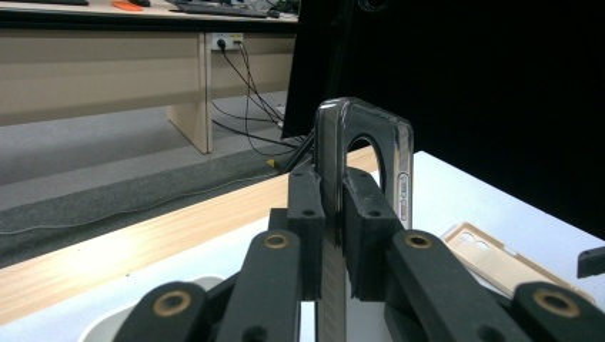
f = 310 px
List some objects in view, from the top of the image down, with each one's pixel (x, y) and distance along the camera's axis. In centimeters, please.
white power strip: [230, 39], 150.0 cm
wooden office desk: [97, 57], 126.8 cm
beige phone case: [504, 268], 40.4 cm

